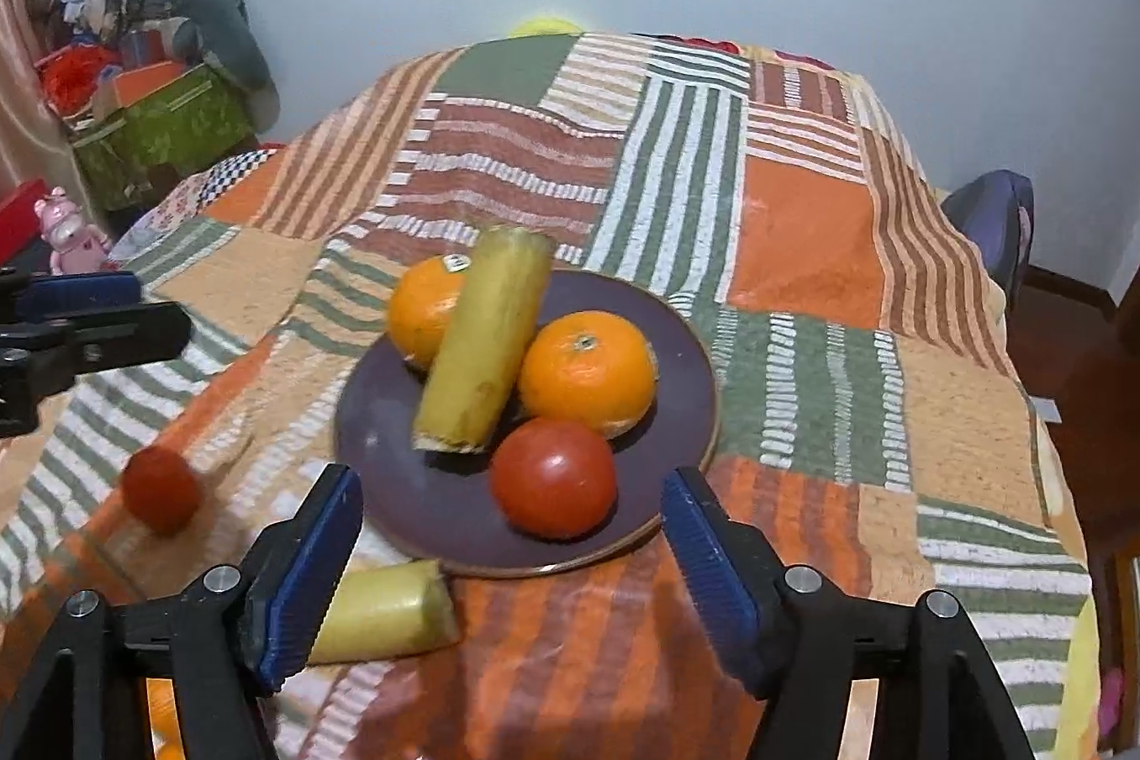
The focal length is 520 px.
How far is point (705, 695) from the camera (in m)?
0.146
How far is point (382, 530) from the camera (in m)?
0.209
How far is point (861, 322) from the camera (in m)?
0.277
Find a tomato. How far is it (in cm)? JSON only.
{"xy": [554, 471], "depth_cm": 18.6}
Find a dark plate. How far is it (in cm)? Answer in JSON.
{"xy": [432, 504], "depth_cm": 22.7}
